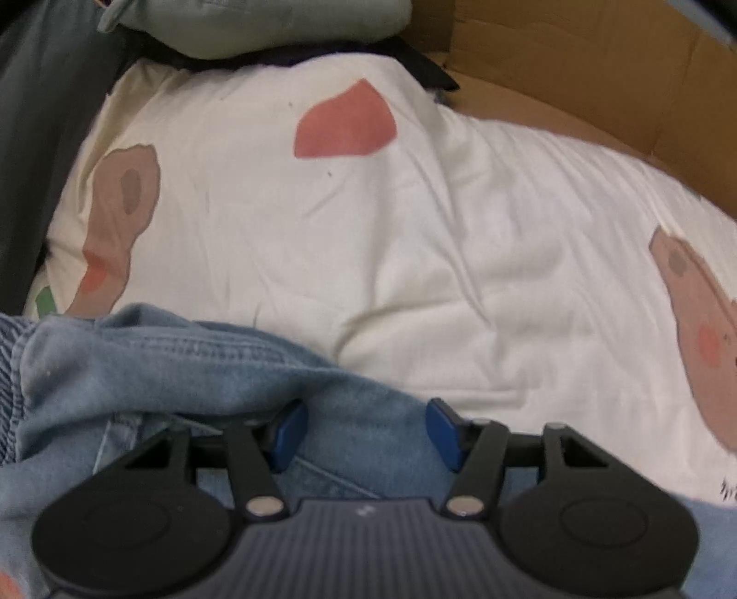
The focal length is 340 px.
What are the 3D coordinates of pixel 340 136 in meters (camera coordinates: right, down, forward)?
(-0.016, -0.110, 0.187)

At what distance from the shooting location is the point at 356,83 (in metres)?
0.19

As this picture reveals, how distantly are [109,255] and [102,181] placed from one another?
0.07m

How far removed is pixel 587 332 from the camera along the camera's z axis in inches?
6.35

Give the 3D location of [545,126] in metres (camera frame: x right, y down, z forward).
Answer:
(0.178, -0.188, 0.262)

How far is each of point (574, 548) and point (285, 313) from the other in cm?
15.3

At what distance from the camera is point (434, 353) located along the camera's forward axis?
6.27 inches

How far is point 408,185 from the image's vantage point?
0.19 m

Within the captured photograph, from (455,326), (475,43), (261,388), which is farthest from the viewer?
(475,43)

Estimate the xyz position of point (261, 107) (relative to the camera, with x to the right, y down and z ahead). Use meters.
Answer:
(-0.070, -0.138, 0.185)

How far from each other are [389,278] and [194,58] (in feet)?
0.93

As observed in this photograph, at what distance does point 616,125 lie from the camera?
26.6 centimetres

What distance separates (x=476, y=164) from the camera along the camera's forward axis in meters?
0.21

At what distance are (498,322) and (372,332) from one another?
0.07m

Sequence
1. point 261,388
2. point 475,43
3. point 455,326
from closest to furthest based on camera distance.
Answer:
point 261,388
point 455,326
point 475,43

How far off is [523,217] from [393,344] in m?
0.12

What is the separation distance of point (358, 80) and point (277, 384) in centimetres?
20.1

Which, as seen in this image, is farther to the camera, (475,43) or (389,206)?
(475,43)

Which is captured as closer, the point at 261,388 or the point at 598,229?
the point at 261,388

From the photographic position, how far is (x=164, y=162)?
18.6 centimetres

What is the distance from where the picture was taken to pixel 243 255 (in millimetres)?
176

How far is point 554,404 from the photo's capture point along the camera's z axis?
0.480 ft
